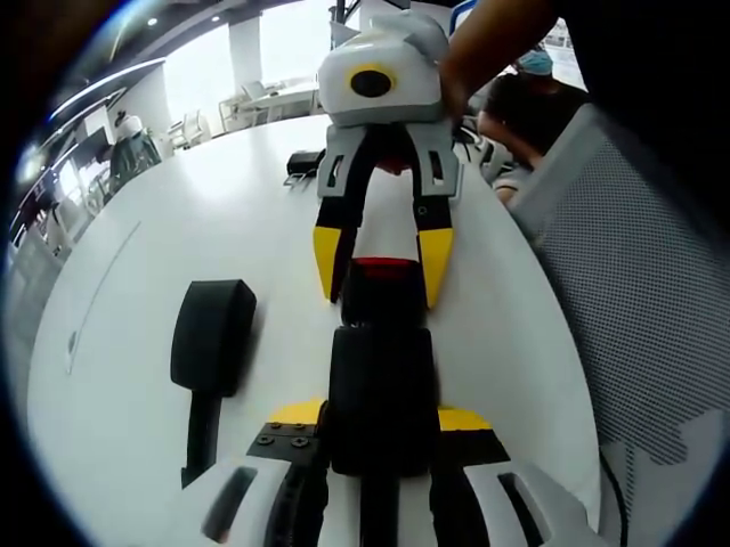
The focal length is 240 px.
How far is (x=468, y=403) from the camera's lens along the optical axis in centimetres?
12.3

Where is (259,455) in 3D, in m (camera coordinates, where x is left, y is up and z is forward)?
(0.042, -0.058, 0.064)

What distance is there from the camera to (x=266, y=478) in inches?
2.06

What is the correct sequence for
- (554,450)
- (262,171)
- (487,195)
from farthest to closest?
(262,171), (487,195), (554,450)

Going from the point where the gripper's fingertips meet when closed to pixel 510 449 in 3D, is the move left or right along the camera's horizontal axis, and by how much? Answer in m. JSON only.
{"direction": "right", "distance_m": 0.075}

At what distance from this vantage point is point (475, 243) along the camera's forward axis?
0.203 m

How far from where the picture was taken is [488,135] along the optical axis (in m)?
0.732

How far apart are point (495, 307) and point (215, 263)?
240mm

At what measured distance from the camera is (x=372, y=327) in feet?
0.364

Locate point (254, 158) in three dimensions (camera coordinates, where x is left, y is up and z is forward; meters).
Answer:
(0.211, 0.230, 0.332)

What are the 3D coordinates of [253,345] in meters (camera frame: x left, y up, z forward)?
(0.082, -0.036, 0.142)

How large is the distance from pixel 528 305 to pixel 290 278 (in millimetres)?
187

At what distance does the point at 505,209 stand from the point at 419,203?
17.4 centimetres

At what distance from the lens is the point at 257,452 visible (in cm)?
6.5

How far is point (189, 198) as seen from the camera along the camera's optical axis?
0.268 m

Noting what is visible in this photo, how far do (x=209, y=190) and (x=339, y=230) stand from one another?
283 millimetres

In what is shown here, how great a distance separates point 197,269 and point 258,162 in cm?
23.8

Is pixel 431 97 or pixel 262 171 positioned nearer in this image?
pixel 431 97

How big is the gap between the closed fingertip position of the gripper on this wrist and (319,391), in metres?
0.038

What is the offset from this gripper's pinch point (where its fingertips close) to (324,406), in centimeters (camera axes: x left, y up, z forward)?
(2.8, 0.5, -1.4)

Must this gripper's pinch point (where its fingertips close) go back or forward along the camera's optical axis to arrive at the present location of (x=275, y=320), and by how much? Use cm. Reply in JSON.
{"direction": "forward", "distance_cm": 3.8}

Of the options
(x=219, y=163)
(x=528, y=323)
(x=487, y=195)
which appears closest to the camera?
(x=528, y=323)

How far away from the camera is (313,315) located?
0.157 m

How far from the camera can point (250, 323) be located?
0.477ft

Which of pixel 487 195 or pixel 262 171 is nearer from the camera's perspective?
pixel 487 195

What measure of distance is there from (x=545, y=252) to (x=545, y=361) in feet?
0.417

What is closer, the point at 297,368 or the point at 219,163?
the point at 297,368
